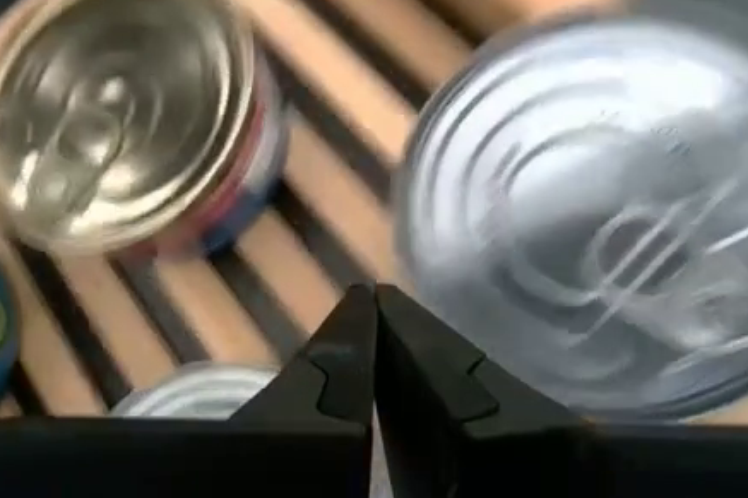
### Is nudging the silver can near column 129, row 124 to the right in the camera frame the way to close the gap between it and the gripper?
Yes.

### From the camera's perspective, should a hand pushing the silver can near column 129, row 124 sideways away from the gripper start on its left or right side?
Right.

### After a vertical flip (top swapped with bottom), which half of the image would the part of the silver-lidded tin near column 540, row 187 be in, left or right?
Right.

